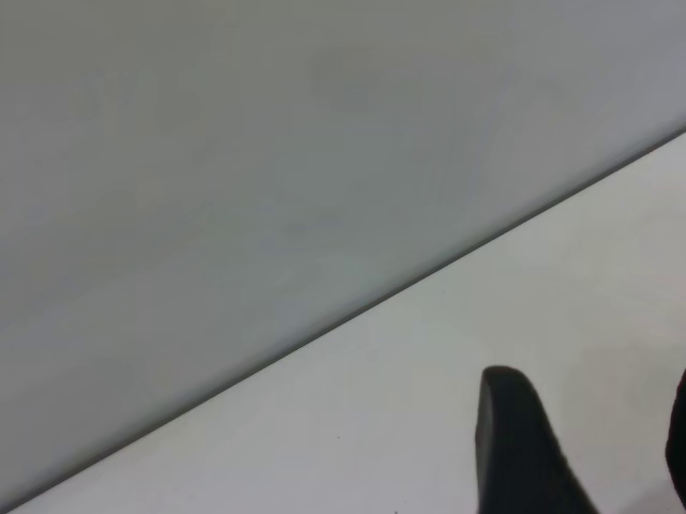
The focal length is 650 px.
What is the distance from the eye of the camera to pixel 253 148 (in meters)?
0.304

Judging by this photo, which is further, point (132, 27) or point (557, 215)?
point (557, 215)

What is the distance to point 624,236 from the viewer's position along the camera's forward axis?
1.674 ft

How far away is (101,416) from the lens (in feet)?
1.271

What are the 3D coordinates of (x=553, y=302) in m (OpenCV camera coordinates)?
(0.146, 0.027, 0.472)

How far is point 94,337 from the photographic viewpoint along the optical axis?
334 mm

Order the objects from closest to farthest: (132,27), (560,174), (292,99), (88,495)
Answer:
(132,27)
(292,99)
(88,495)
(560,174)

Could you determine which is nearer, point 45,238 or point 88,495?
point 45,238

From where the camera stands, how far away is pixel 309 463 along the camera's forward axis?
0.399m

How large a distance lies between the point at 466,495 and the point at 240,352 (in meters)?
0.166

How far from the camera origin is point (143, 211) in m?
0.293

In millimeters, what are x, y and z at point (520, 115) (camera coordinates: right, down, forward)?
(108, -96, 420)

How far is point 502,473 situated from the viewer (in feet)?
0.285

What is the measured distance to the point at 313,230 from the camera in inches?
14.92

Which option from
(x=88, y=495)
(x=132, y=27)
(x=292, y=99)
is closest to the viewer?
(x=132, y=27)

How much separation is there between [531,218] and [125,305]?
0.337 metres

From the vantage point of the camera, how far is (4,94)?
0.221m

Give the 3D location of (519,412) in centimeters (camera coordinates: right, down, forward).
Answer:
(2.7, 2.3, 10.4)

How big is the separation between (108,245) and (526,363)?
28.1 cm

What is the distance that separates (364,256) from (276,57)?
0.183m

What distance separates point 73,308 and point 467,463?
0.244m

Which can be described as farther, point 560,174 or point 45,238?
point 560,174

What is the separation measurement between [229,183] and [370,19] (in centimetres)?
9.8
